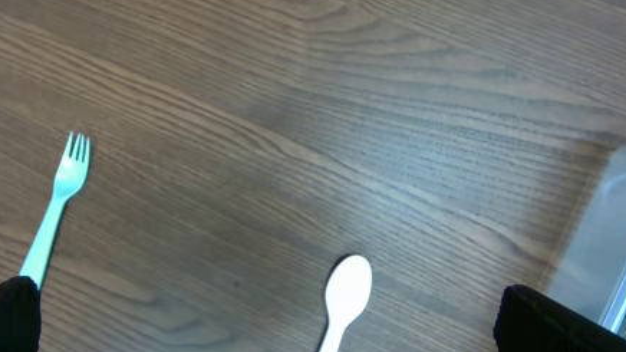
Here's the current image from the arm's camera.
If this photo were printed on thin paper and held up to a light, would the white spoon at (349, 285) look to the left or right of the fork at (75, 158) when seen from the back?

Left

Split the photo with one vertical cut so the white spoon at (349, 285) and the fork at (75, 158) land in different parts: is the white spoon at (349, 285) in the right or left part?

Right

